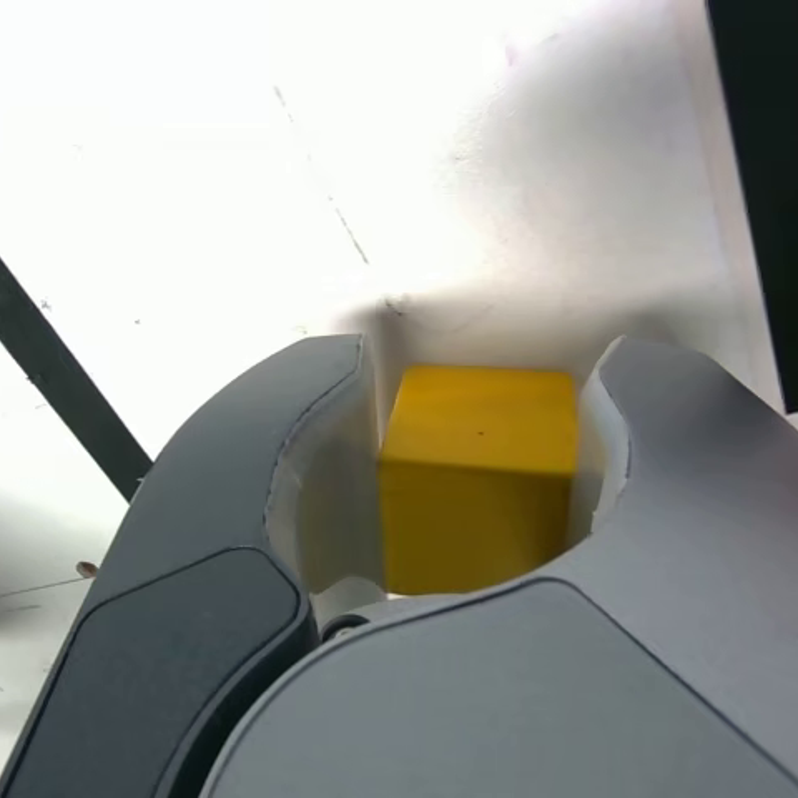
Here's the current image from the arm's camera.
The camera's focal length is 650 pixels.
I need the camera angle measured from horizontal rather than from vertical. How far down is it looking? 56 degrees.
